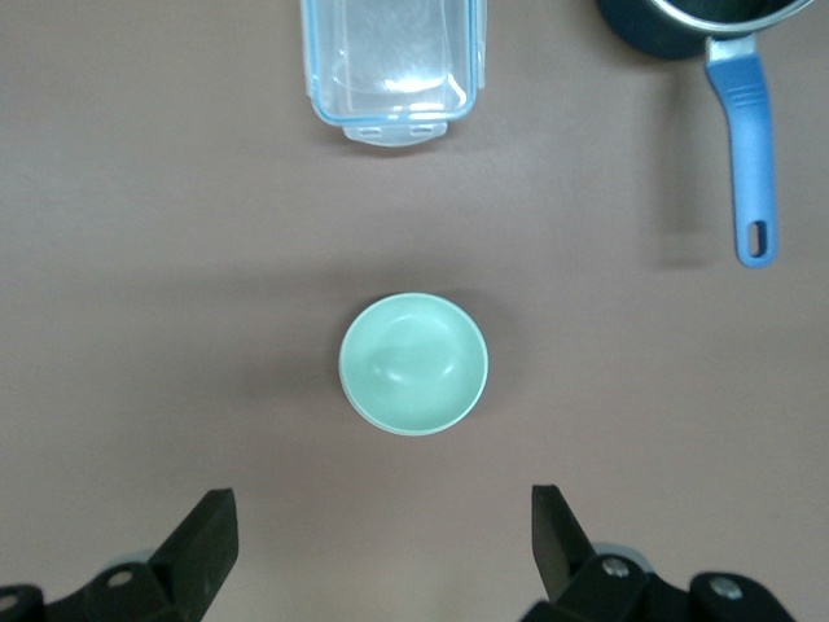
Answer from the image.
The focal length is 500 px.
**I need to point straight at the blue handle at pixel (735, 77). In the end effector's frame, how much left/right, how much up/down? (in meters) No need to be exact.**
Right 0.25 m, then up 0.21 m.

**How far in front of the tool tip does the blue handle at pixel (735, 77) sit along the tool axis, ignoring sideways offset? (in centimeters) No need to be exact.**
23 cm.

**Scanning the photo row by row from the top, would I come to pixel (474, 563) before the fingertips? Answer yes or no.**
No.

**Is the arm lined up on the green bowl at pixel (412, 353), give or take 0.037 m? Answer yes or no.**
Yes.

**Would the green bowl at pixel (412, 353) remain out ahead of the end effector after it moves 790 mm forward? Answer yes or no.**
No.

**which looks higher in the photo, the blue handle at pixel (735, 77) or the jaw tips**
The blue handle at pixel (735, 77).

